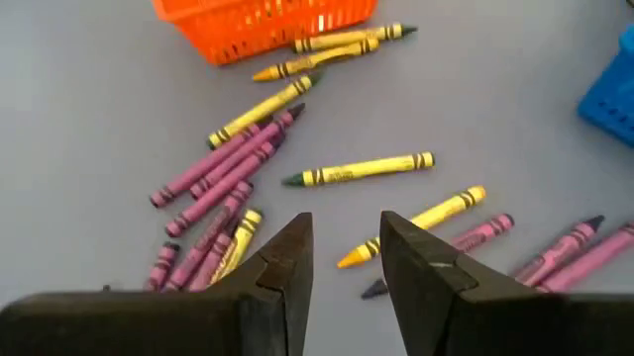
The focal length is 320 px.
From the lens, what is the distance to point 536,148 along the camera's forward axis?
196mm

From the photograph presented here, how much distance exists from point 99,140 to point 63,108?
4.6 cm

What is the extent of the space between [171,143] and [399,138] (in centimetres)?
14.9

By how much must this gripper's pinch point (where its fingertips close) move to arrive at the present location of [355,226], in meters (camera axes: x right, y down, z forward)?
(0.012, 0.010, 0.075)

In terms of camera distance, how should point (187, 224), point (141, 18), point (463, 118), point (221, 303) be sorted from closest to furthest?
1. point (221, 303)
2. point (187, 224)
3. point (463, 118)
4. point (141, 18)

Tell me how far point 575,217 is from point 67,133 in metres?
0.326

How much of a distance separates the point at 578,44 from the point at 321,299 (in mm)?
247

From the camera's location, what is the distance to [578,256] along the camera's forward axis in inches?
6.68

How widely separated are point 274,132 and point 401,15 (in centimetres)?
13.9

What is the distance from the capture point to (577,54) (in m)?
0.222

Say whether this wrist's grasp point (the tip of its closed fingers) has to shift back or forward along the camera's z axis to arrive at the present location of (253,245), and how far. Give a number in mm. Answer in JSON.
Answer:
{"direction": "forward", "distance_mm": 75}

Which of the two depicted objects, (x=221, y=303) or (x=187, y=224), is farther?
(x=187, y=224)

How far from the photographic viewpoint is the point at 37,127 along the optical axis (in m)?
0.227

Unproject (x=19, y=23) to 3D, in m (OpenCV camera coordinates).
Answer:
(-0.251, -0.130, 0.271)

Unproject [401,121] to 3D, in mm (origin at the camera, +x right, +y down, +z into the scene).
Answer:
(56, -36, 210)

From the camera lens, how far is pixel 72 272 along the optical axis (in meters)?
0.184

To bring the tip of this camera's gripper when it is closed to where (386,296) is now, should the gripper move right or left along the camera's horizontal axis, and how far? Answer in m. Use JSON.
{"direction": "right", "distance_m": 0.027}

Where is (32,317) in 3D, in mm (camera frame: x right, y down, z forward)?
(-31, 16, 35)

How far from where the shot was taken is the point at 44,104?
0.235 meters

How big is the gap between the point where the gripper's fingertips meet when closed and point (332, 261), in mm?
74

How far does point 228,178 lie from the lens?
194 millimetres

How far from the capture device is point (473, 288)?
61mm

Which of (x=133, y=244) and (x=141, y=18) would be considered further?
(x=141, y=18)

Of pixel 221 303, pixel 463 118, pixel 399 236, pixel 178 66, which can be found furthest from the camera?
pixel 178 66

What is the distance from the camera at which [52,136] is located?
0.223m

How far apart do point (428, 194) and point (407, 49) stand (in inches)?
4.39
